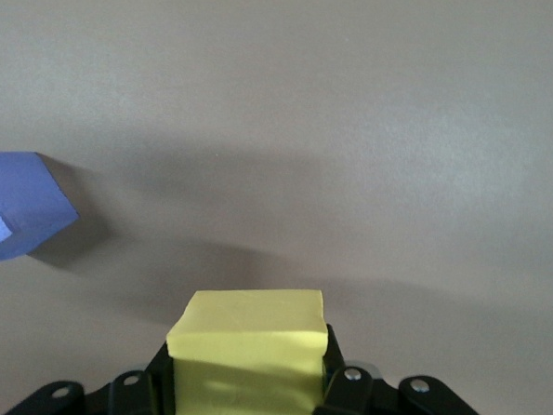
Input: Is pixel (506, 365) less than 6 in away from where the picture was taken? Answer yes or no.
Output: No
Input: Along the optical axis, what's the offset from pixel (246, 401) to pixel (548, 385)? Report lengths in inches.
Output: 5.0 in
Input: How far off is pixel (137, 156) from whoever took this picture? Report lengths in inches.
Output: 10.3 in
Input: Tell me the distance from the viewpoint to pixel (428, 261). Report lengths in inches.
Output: 9.8 in
